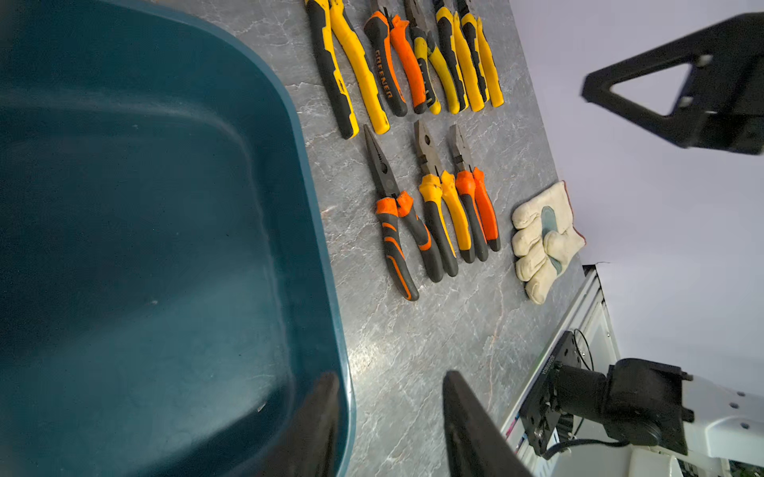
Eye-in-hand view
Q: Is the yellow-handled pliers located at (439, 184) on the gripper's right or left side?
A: right
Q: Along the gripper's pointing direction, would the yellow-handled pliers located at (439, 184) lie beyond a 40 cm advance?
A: no
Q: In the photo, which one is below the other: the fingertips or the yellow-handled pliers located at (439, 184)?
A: the fingertips
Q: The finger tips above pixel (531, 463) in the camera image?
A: yes
